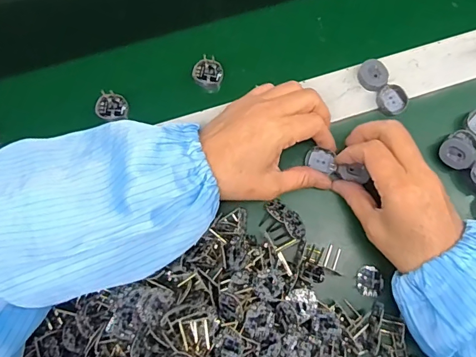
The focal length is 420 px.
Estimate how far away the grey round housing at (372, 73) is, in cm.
40.9
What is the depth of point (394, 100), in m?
0.396
